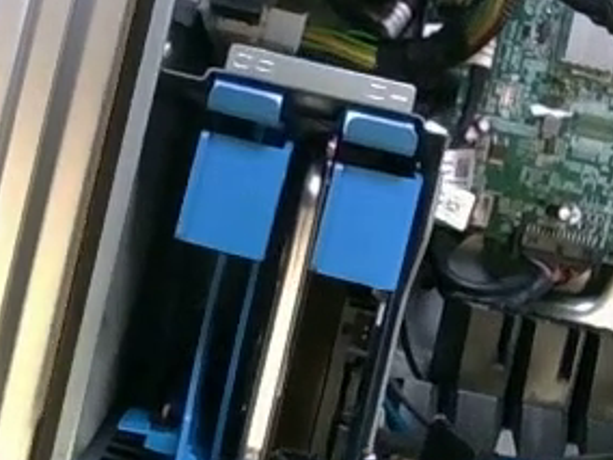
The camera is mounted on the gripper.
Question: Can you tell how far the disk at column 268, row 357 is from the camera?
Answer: 209 mm.

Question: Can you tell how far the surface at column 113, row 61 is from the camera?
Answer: 351 mm.

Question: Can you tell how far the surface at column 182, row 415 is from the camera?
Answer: 234 mm.

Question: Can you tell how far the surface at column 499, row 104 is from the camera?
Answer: 336 mm.

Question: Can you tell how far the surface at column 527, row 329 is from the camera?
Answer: 269 mm.

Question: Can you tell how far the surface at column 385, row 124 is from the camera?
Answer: 192 mm.

